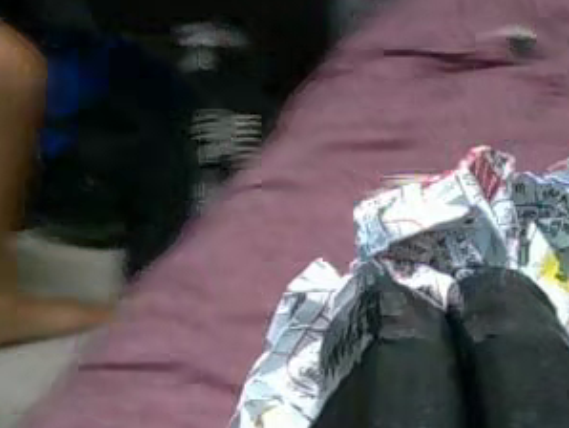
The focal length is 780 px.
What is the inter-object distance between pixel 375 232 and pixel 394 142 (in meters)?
0.752

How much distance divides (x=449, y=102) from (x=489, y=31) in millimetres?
188

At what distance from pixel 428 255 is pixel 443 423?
0.141 ft

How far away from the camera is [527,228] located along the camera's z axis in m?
0.112

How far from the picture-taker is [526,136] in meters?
0.847

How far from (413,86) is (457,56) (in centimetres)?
9.2

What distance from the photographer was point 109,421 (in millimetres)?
512

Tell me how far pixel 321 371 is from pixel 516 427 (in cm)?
3.3

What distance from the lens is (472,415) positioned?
6.8 centimetres

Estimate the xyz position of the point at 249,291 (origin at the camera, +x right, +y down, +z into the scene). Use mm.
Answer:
(-27, 63, 629)

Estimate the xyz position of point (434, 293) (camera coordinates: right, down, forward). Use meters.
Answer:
(0.019, 0.010, 0.097)

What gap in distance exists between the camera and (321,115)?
897 mm

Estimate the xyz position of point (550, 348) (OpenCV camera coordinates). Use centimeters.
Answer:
(2.6, 1.3, 7.2)

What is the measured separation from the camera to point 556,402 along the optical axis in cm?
6.4

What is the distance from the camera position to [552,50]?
101.8cm

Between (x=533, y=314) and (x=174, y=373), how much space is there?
0.484 metres

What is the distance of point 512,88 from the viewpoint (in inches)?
37.08

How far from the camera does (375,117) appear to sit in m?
0.887
